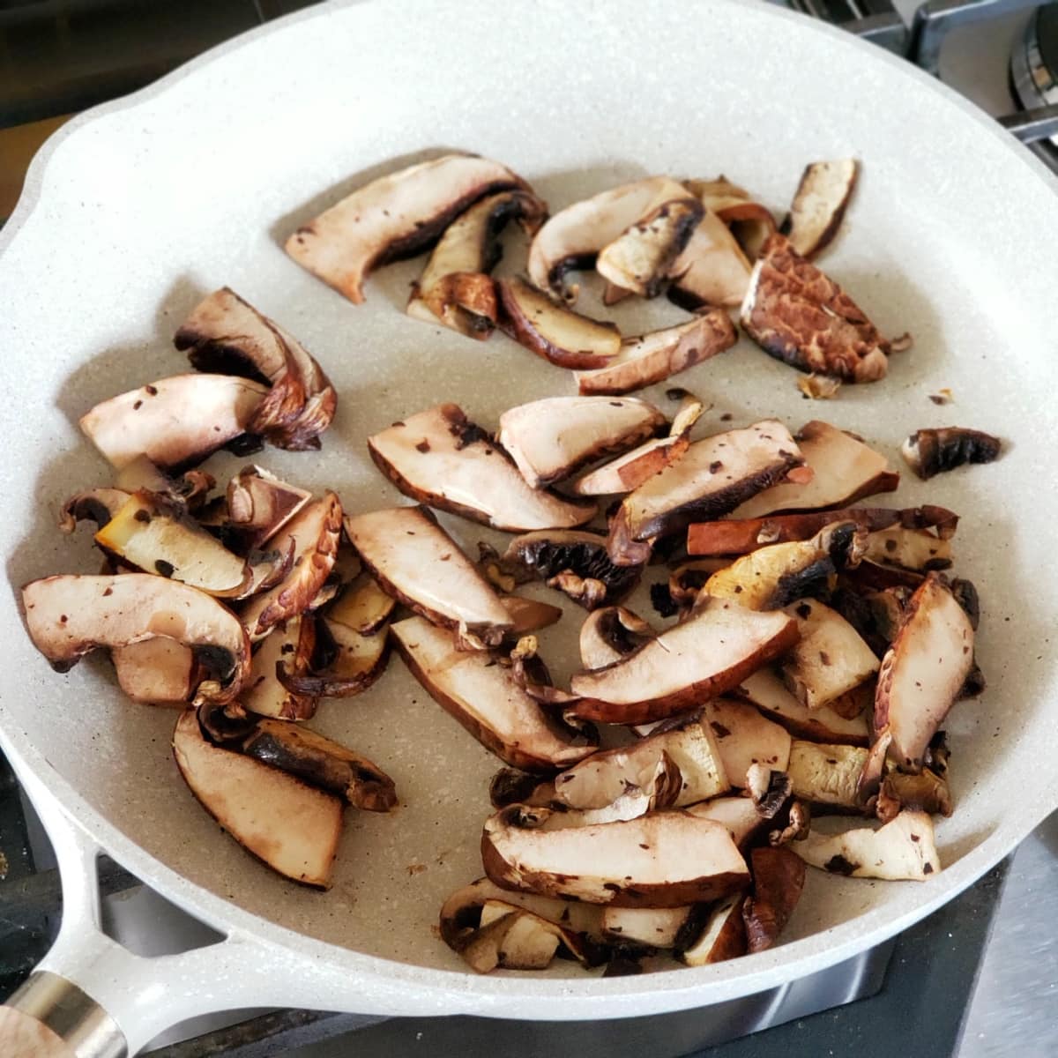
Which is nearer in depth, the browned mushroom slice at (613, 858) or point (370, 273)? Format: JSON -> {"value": "browned mushroom slice at (613, 858)"}
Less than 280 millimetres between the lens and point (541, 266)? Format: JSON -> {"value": false}
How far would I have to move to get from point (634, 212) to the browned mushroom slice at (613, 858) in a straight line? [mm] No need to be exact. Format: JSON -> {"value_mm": 232}
